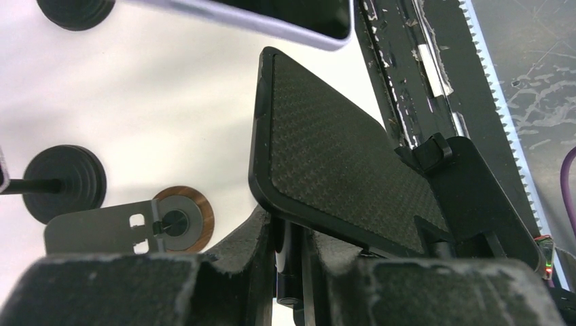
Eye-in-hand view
By how much should the gripper move forward to bring its tips level with the phone at (x=312, y=23)?
A. 21.3cm
B. 9.2cm
C. 14.0cm
D. 32.5cm
B.
Compute the lateral displacement of the phone at (x=312, y=23) from the center of the fingertips.
1.4cm to the right
